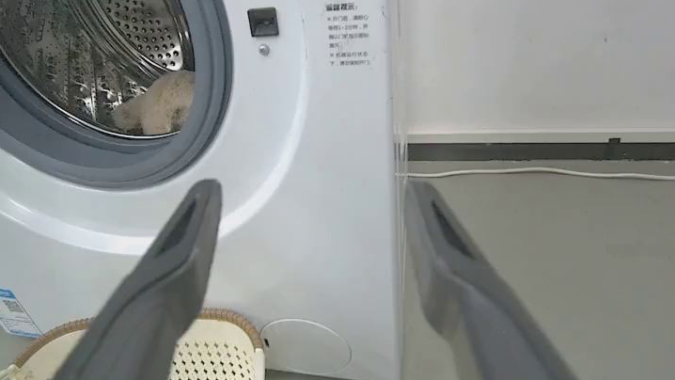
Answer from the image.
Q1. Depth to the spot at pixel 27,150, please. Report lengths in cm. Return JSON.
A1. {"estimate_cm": 47.4}

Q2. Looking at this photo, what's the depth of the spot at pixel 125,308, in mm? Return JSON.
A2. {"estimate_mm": 73}

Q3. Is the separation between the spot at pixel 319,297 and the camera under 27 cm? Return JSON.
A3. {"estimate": false}

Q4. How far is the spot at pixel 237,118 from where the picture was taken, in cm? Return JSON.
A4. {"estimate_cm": 40.7}

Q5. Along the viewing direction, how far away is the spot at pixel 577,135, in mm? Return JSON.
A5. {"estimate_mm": 916}

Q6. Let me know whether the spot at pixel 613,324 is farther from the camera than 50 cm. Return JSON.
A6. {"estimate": true}

